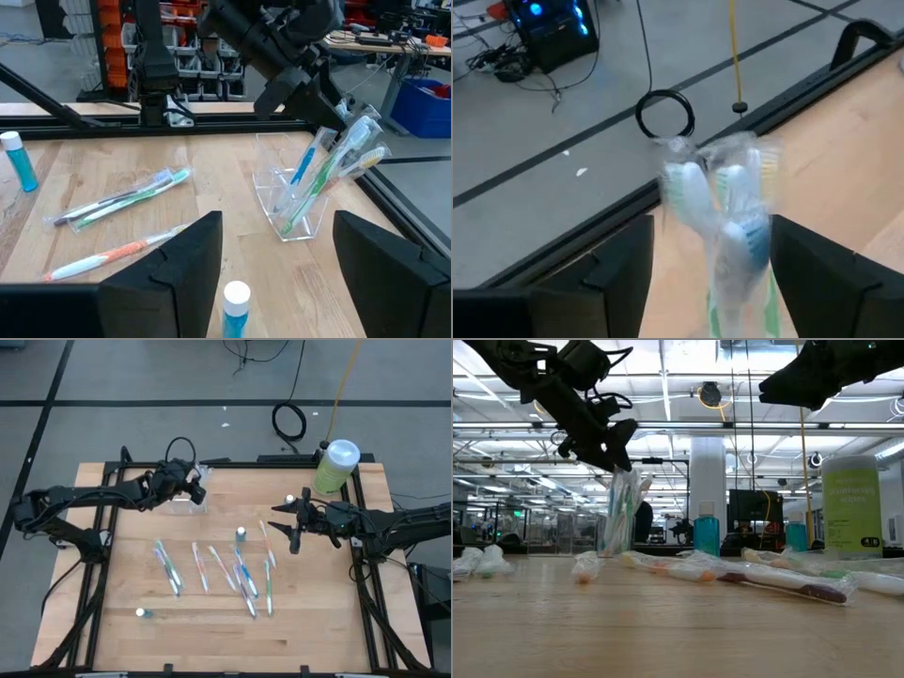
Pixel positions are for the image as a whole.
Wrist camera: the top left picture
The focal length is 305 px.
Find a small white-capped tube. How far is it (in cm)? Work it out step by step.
Position in the image: (235, 303)
Opposite edges: (223, 309), (248, 310)
Size in pixels = sqrt((248 - 223)^2 + (310 - 309)^2) = 25 px
True size ≈ 2.1 cm
Distance = focal length * true size / size in pixels = 305 * 2.1 / 25 = 25.6 cm
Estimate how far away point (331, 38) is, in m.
2.307
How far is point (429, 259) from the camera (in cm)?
6.9
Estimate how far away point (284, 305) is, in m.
0.350
